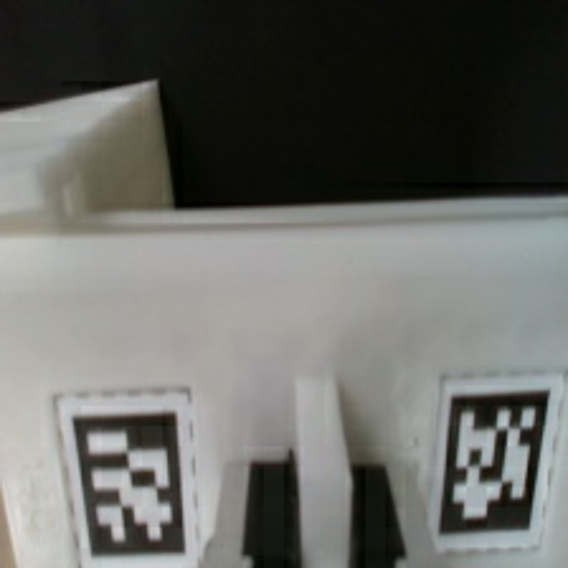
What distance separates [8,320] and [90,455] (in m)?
0.03

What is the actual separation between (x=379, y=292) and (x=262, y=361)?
1.26 inches

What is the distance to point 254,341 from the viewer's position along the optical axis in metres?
0.10

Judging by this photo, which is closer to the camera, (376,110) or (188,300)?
(188,300)

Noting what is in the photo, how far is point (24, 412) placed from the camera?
108 millimetres

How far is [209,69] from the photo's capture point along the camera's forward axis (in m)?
0.14

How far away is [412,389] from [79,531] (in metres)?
0.10

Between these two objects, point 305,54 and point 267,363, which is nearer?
point 267,363

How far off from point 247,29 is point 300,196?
0.123ft

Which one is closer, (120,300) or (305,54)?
(120,300)

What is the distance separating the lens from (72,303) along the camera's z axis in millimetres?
102

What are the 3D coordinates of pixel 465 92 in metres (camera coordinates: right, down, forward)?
(0.060, -0.036, 0.137)

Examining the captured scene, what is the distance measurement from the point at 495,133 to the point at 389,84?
38 mm

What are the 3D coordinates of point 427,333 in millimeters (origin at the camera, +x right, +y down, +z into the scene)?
(37, 8, 105)

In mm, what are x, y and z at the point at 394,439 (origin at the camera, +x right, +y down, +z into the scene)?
(30, 25, 113)

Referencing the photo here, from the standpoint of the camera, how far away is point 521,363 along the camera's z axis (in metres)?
0.11

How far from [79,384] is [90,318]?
0.01 metres

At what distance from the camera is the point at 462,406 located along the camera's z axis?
0.11m

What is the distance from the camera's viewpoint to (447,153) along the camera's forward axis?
0.464 feet

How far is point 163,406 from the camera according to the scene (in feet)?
0.36

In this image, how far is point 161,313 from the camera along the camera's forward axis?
0.10 m
